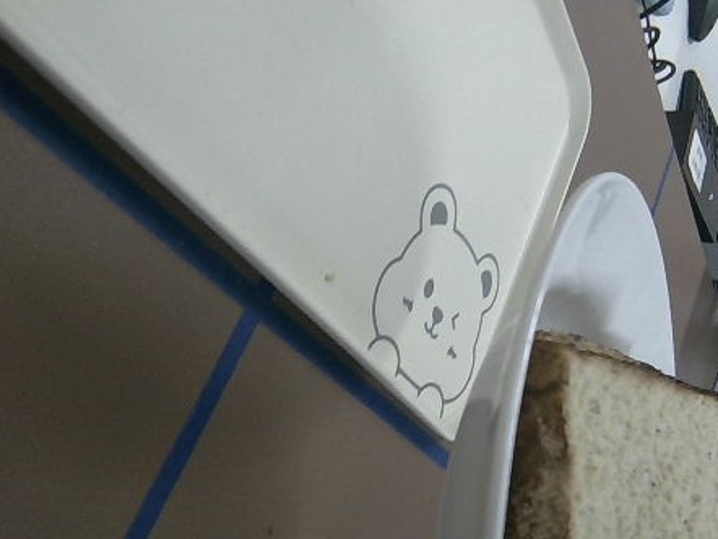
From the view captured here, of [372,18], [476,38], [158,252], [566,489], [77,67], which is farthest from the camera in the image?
[476,38]

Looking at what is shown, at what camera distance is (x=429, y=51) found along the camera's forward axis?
38.5 centimetres

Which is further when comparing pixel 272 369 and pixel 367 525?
pixel 367 525

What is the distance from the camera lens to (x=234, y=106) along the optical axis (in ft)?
0.95

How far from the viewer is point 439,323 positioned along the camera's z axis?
16.49 inches

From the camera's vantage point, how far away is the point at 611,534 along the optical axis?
6.75 inches

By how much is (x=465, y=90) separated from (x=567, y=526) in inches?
11.68

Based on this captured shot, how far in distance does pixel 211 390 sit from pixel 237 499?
0.05m

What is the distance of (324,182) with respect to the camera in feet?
1.09

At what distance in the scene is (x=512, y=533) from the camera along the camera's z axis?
16.5 centimetres

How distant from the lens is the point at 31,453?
9.58 inches

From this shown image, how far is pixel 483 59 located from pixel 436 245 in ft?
0.37

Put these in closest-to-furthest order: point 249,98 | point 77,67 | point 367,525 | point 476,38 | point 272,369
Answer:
1. point 77,67
2. point 249,98
3. point 272,369
4. point 367,525
5. point 476,38

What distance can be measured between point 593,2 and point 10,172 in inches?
17.91

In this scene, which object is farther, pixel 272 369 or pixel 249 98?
pixel 272 369

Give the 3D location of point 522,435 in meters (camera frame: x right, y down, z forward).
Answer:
(0.038, 0.039, 0.173)

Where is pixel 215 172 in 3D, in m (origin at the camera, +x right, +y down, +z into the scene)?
(-0.053, -0.036, 0.285)

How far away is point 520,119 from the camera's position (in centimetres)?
46.7

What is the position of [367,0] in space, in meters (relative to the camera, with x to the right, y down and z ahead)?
(0.004, -0.122, 0.344)

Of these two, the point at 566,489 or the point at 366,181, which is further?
the point at 366,181

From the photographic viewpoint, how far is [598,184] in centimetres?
22.5

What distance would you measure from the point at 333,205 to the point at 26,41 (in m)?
0.14

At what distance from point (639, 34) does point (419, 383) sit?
39.8cm
